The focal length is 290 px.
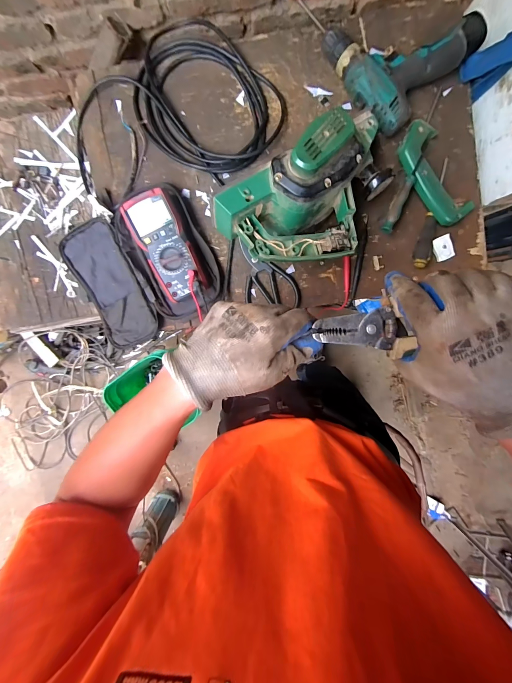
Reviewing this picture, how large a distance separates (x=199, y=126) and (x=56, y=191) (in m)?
0.264

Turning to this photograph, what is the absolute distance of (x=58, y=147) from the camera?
0.478 meters

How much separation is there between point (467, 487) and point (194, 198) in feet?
4.488

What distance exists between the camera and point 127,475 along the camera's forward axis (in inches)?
10.73

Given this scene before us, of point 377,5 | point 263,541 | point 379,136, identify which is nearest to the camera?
point 263,541

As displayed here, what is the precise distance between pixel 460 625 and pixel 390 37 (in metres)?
0.719

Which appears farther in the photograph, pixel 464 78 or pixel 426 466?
pixel 426 466

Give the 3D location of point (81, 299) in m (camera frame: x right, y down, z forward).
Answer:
(-0.309, -0.076, 0.520)

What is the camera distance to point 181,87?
45.9cm

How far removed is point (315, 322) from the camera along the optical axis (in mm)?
262

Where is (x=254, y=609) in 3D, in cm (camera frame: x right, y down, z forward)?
(-0.1, 18.0, 20.3)

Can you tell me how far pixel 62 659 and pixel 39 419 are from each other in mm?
1351

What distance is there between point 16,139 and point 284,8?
22.17 inches

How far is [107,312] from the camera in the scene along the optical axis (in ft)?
1.671

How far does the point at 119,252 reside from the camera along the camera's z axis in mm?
487

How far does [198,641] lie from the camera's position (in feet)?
0.604

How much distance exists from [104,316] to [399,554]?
515 millimetres

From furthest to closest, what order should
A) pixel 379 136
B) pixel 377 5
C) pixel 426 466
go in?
pixel 426 466 → pixel 377 5 → pixel 379 136

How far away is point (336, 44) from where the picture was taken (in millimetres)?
415

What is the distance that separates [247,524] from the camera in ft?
0.896

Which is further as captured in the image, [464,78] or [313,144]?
[464,78]

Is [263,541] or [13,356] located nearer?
[263,541]

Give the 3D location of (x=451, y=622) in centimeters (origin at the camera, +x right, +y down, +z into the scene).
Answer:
(13.8, 19.8, 21.1)
